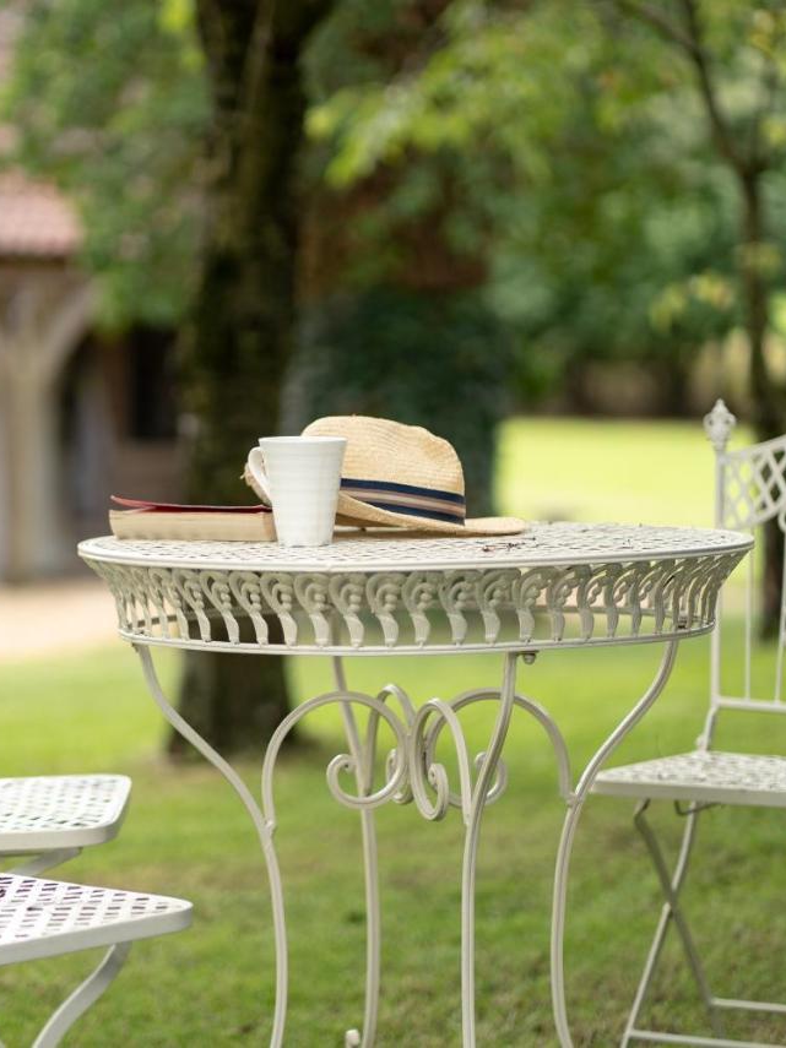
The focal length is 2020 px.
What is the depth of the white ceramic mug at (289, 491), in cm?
291.0
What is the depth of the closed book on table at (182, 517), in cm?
308.4
